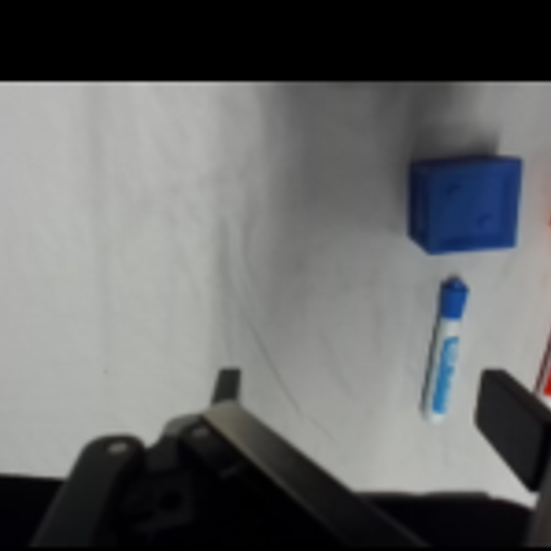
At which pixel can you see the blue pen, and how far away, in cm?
(445, 349), 36.3 cm

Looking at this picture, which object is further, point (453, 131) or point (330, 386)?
point (330, 386)

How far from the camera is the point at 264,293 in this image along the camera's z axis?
1.185 feet

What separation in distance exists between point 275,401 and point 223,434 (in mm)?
302

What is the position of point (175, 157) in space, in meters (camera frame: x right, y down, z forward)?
(-0.072, -0.085, 0.333)

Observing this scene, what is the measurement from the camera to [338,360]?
0.376 m

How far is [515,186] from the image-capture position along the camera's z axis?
0.285 metres

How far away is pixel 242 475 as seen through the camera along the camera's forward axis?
89 mm

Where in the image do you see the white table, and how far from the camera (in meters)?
(79, 271), 0.360 meters

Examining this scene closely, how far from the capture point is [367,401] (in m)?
0.386

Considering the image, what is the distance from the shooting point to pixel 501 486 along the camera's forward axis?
0.405 meters

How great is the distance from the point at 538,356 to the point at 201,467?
0.360 metres

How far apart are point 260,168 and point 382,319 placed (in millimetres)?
153

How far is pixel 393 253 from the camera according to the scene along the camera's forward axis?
34.8cm

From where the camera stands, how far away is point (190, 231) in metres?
0.348

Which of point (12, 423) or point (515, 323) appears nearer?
point (515, 323)

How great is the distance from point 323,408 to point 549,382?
0.189 meters

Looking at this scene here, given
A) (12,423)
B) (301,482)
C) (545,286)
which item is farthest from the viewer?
(12,423)

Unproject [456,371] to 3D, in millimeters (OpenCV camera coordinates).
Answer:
(154, 82, 375)
